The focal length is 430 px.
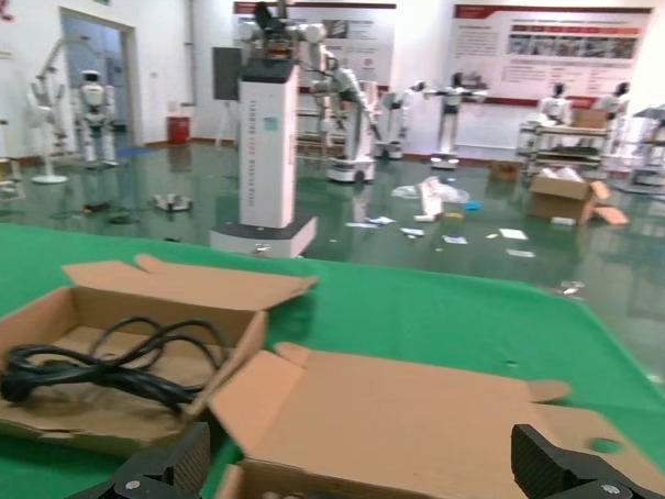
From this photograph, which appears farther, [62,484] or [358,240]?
[358,240]

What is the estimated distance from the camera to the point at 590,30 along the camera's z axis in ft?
18.67

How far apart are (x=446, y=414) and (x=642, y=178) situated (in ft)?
20.72

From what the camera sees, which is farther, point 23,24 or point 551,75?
point 551,75

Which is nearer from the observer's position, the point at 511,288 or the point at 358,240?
the point at 511,288

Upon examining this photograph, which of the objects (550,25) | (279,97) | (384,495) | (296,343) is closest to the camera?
(384,495)

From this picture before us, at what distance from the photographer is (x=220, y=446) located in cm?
35.5

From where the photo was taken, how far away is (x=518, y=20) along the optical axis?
19.056 ft

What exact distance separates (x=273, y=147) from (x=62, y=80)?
14.180 ft

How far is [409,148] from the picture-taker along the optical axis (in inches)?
253.38

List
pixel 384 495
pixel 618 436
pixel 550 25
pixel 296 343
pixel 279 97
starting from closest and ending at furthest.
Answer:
1. pixel 384 495
2. pixel 618 436
3. pixel 296 343
4. pixel 279 97
5. pixel 550 25

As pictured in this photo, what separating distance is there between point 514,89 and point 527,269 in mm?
3974

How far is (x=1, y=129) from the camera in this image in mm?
4519

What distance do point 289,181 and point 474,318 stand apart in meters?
2.24

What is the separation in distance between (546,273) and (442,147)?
3620mm

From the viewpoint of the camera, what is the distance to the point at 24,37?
15.701 ft

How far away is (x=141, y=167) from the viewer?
575.2cm

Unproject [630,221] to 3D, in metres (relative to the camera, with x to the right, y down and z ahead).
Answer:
(3.127, -0.295, 4.514)

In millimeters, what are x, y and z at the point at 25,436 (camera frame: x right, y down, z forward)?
(-242, 148, 332)

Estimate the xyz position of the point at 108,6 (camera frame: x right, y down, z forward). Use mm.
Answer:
(-2989, -3247, 5685)

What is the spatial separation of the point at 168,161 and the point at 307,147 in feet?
6.66

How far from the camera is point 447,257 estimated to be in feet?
10.56

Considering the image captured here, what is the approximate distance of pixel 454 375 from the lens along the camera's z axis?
47.0 cm
